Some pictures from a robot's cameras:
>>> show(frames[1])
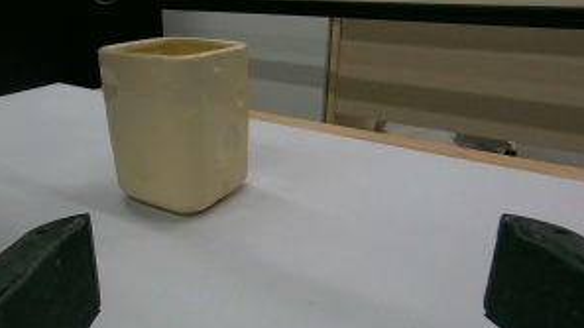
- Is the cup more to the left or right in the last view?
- Left.
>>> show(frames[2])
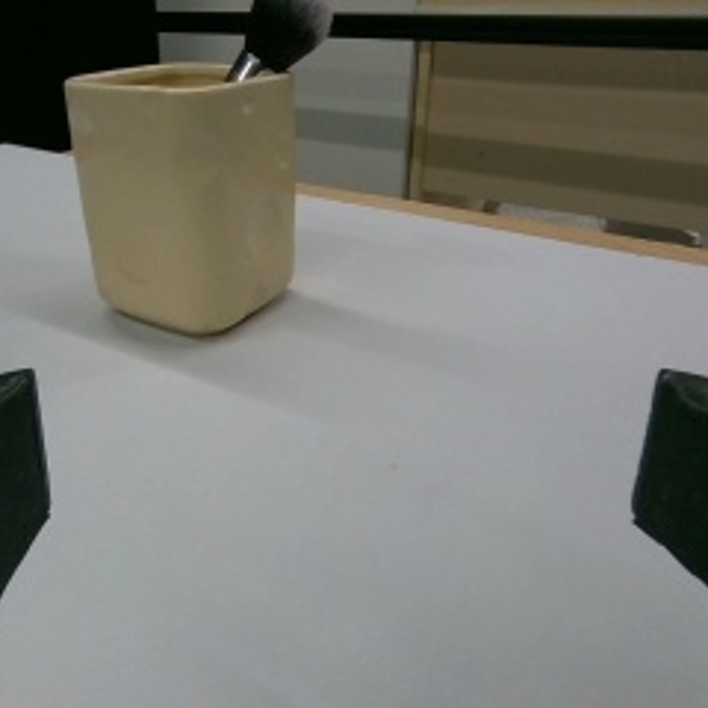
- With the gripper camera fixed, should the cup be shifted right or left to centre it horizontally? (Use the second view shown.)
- Right.
